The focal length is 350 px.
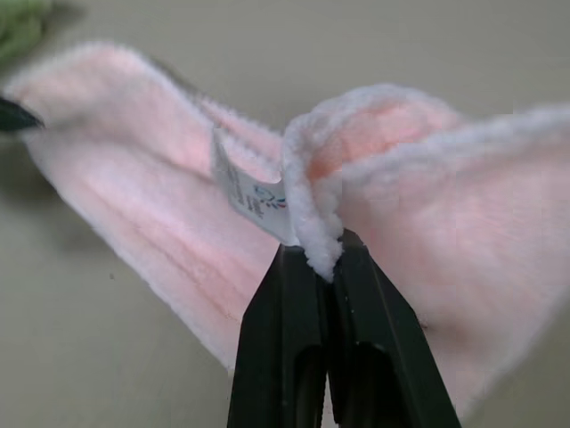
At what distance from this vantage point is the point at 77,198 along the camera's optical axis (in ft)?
0.755

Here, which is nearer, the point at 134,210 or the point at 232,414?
the point at 232,414

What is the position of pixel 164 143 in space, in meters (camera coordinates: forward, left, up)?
(0.244, 0.081, 0.049)

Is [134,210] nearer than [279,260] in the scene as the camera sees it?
No

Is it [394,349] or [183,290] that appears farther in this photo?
[183,290]

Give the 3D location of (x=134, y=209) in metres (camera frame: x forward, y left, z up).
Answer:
(0.217, 0.090, 0.002)

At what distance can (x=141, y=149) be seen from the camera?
24.4cm

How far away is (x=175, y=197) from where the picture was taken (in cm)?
21.3

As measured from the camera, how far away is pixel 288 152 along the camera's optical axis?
0.084 m

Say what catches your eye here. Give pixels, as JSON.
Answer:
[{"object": "white tag", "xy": [249, 191]}]

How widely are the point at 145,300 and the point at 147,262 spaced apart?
2.2 centimetres

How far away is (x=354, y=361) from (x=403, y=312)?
1.3 cm

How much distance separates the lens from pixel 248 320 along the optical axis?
0.208 feet

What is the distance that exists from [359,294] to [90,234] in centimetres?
20.4

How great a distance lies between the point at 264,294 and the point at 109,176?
203mm

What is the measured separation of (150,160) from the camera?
0.236 m

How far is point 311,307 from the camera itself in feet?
0.207

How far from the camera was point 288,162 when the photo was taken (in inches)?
3.24
